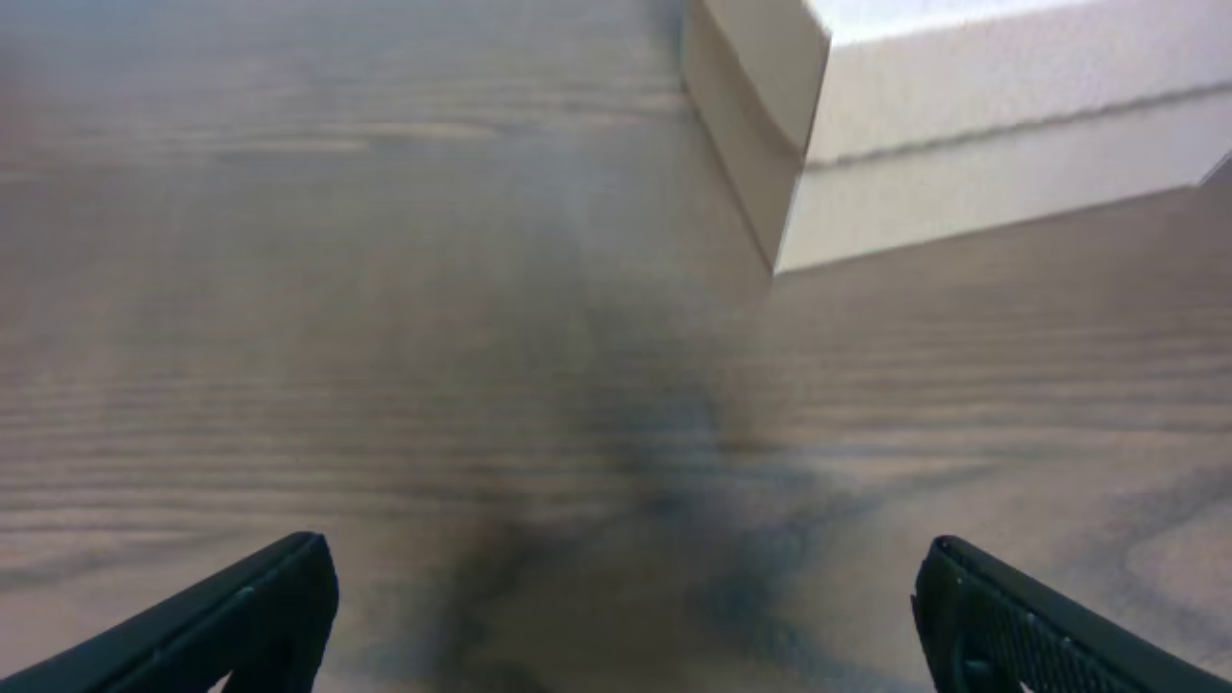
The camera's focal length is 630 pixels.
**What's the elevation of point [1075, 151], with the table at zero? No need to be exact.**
0.04 metres

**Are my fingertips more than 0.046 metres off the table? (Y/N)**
Y

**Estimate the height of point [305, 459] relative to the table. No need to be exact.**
0.00 metres

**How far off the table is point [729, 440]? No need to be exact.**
0.00 metres

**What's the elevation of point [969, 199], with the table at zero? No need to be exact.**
0.02 metres

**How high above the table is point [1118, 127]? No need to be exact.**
0.05 metres

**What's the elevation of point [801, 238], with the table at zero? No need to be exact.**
0.02 metres

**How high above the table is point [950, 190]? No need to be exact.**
0.03 metres

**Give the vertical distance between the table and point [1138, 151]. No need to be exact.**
0.03 metres

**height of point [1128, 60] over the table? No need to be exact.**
0.08 metres

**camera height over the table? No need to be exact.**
0.20 metres

